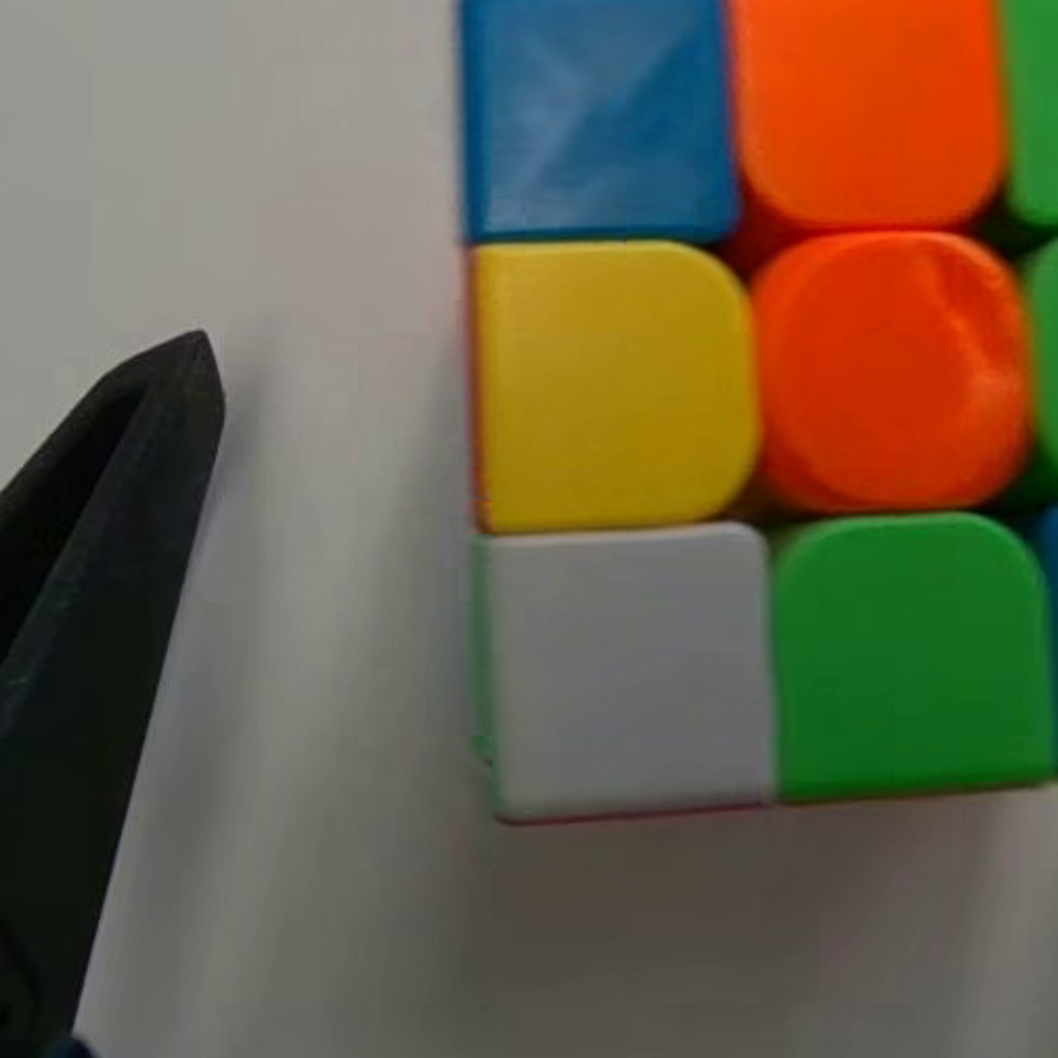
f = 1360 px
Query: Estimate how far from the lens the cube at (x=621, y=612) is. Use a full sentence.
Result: Seen from the camera, the cube at (x=621, y=612) lies at a depth of 0.085 m.
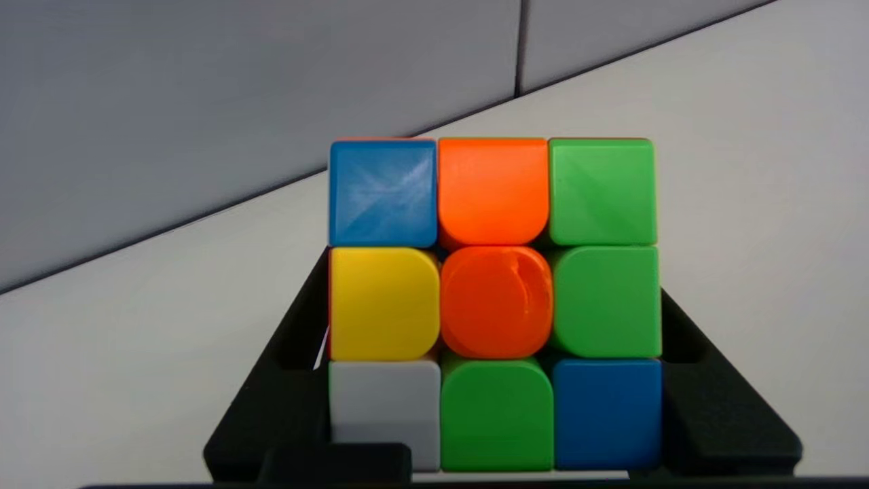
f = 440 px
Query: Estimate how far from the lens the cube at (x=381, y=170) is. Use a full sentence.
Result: Seen from the camera, the cube at (x=381, y=170) lies at a depth of 0.077 m.
